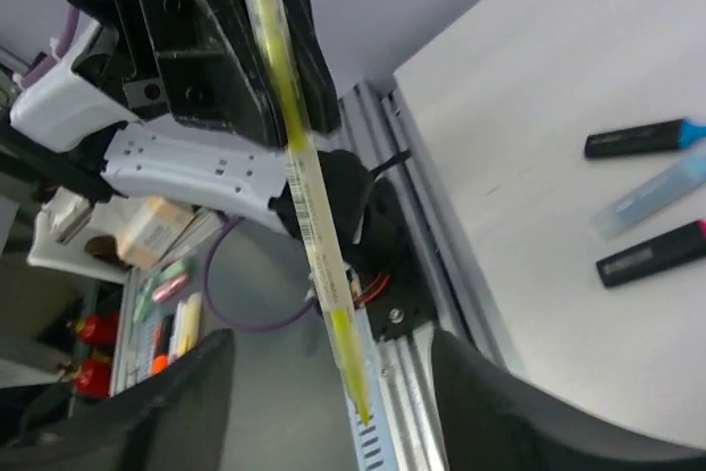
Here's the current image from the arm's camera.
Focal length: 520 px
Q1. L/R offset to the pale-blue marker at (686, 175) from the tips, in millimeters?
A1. right by 258 millimeters

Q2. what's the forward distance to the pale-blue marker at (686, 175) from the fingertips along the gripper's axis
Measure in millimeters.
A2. approximately 215 millimeters

